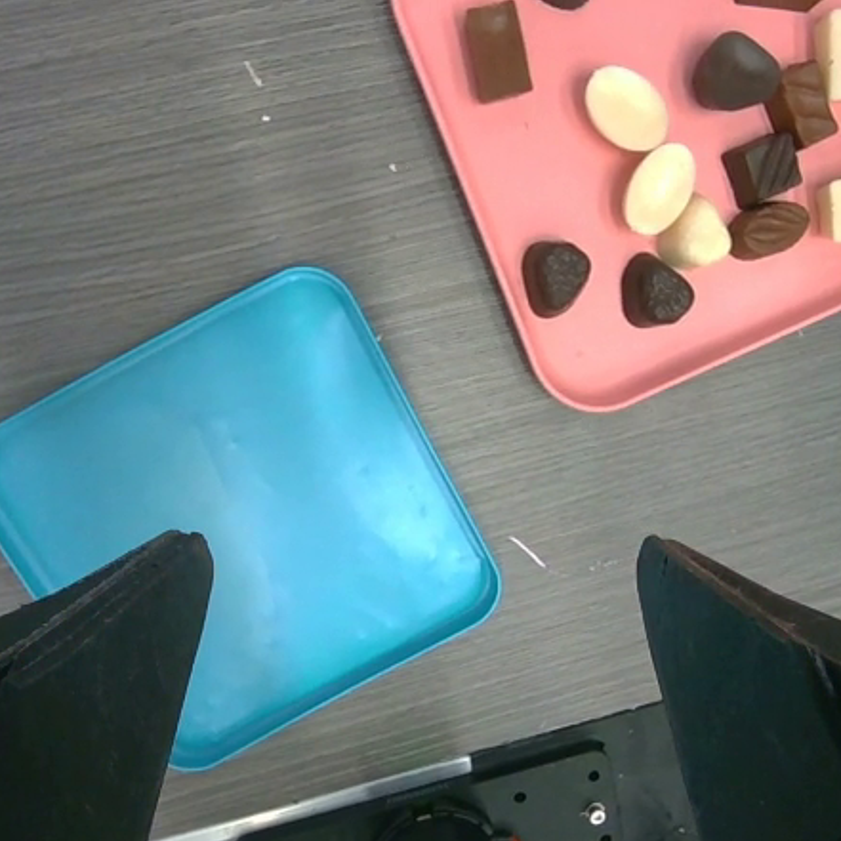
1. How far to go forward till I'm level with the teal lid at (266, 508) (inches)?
4.7 in
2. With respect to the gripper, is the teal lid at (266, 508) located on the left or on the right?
left
